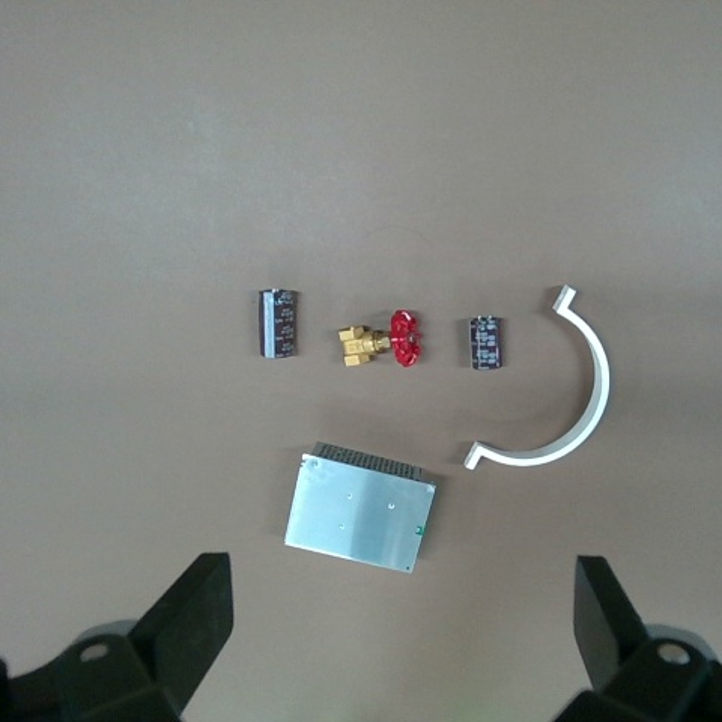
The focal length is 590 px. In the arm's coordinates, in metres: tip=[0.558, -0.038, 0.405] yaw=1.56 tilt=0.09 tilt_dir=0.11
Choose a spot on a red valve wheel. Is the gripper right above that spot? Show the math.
Red valve wheel: at (406, 339)
Spot straight below the gripper: (424, 355)
Error right in the image ≈ -0.014 m
Error up in the image ≈ 0.023 m
Image right, in the arm's axes = (cos(yaw), sin(yaw)) = (cos(1.56), sin(1.56)) = (0.011, 1.000)
Image up, in the arm's axes = (-sin(yaw), cos(yaw)) = (-1.000, 0.011)
Move = error right × image right + error up × image up = -0.014 × (0.011, 1.000) + 0.023 × (-1.000, 0.011) = (-0.023, -0.014) m
Target = tip + move = (0.558, -0.038) + (-0.023, -0.014) = (0.535, -0.052) m
Length of the move = √((-0.023)² + (-0.014)²) = 0.027 m
Lined up (within 0.02 m)? 0.027 ≥ 0.02, so no
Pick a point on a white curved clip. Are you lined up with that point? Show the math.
White curved clip: at (579, 432)
Spot straight below the gripper: (424, 355)
Error right in the image ≈ 0.149 m
Error up in the image ≈ -0.074 m
Image right, in the arm's axes = (cos(yaw), sin(yaw)) = (cos(1.56), sin(1.56)) = (0.011, 1.000)
Image up, in the arm's axes = (-sin(yaw), cos(yaw)) = (-1.000, 0.011)
Move = error right × image right + error up × image up = 0.149 × (0.011, 1.000) + (-0.074) × (-1.000, 0.011) = (0.076, 0.148) m
Target = tip + move = (0.558, -0.038) + (0.076, 0.148) = (0.634, 0.110) m
Length of the move = √(0.076² + 0.148²) = 0.166 m
Lined up (within 0.02 m)? 0.166 ≥ 0.02, so no
